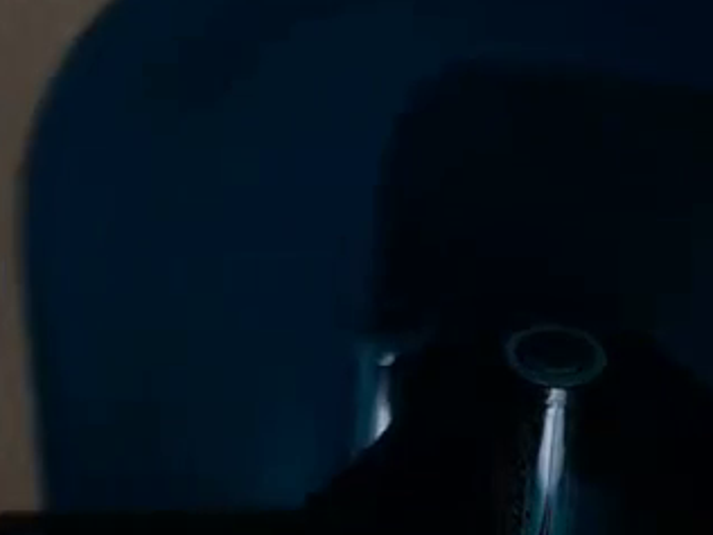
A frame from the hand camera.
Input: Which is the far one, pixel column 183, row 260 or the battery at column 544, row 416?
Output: pixel column 183, row 260
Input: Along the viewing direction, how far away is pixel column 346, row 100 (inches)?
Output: 4.1 inches
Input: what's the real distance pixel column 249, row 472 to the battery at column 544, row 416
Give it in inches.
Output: 2.4 inches
